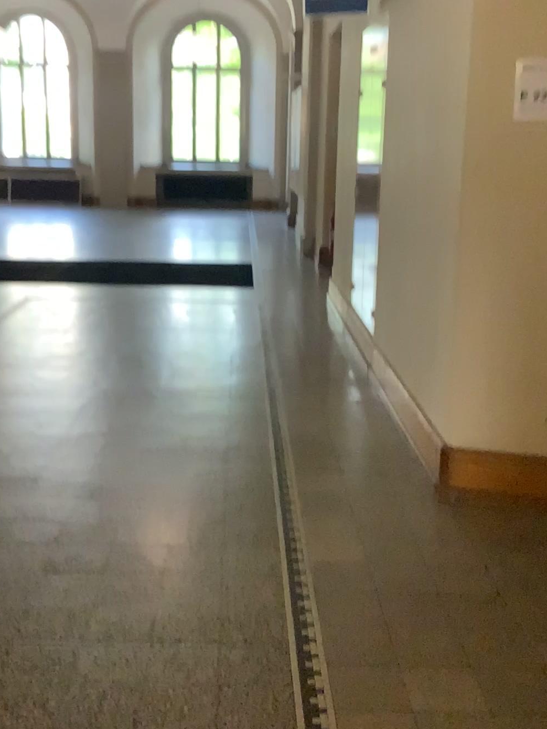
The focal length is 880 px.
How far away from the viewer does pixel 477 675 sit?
2.50m

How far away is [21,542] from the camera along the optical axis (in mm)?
3174

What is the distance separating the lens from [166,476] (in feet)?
12.5

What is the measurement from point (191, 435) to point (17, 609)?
1.66 m

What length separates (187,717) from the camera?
90.1 inches

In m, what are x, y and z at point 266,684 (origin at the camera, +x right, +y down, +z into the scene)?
(-0.02, 0.84, 2.43)

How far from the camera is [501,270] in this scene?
348 cm

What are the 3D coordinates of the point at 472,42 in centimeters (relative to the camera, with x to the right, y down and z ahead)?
(77, -123, 333)

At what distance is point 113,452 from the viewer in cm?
407

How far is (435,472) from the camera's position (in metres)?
3.75

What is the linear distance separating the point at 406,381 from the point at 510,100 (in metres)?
1.78

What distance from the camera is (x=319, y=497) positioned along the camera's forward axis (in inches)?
144

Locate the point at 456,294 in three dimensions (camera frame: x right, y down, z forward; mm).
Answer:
(743, -284, 3616)

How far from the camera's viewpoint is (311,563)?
3.10 m

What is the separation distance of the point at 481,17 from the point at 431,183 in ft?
2.61

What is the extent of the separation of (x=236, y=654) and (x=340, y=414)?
2233 mm
